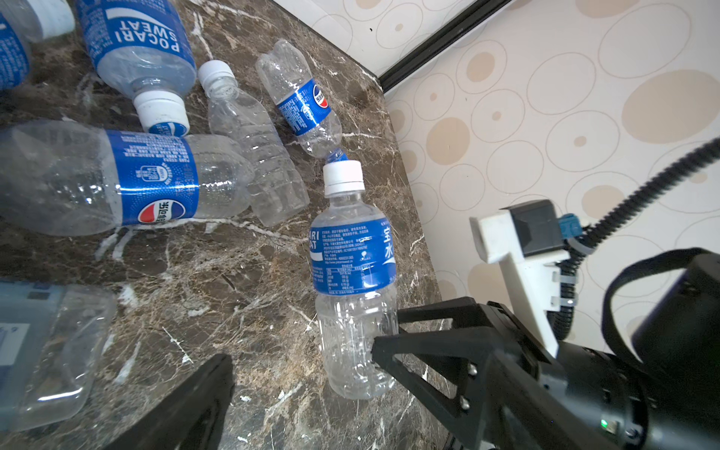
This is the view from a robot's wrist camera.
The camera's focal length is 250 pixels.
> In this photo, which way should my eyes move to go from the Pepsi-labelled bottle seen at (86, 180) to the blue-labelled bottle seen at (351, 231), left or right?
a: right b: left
a: right
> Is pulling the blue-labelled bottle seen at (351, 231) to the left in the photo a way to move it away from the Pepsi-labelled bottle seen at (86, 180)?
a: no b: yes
a: no
